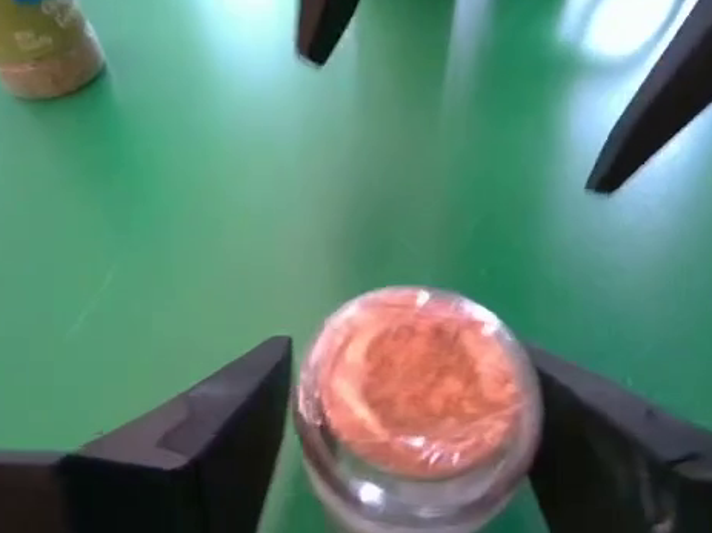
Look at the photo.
Of the small spice jar at (419, 383) and the spot at (460, 29), the one in front from the camera's view is the small spice jar at (419, 383).
Depth comparison of the spot at (617, 237) and the spot at (506, 350): the farther is the spot at (617, 237).
The range from the camera to the spot at (506, 183) is 175 mm.
